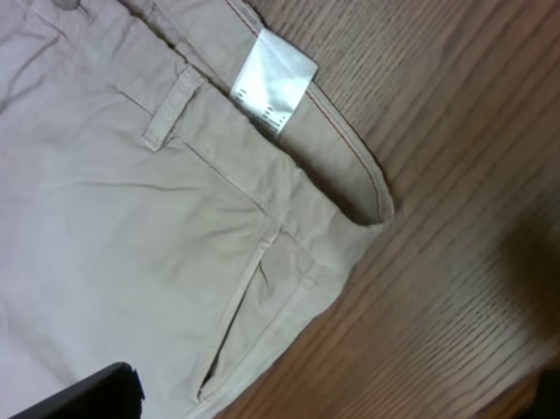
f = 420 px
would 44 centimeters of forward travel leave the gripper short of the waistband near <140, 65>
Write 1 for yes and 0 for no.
0

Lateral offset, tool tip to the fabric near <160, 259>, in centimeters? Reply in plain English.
Seen from the wrist camera, the fabric near <160, 259> is offset from the fingertips by 12.5 centimeters to the left.

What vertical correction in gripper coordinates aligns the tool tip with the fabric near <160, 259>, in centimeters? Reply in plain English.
The TCP, moving up or down in the tool frame to center on the fabric near <160, 259>, needs to go 6.9 centimeters down.

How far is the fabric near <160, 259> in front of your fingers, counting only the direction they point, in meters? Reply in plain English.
Depth-wise, along the approach, the fabric near <160, 259> lies in front of the fingers by 0.189 meters.

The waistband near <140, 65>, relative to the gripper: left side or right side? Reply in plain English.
Horizontally, the waistband near <140, 65> is offset from the gripper to the left.

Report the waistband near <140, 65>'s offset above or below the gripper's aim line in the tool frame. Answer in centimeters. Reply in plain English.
In the gripper's own frame, the vertical correction needed to align with the waistband near <140, 65> is 5.8 centimeters up.

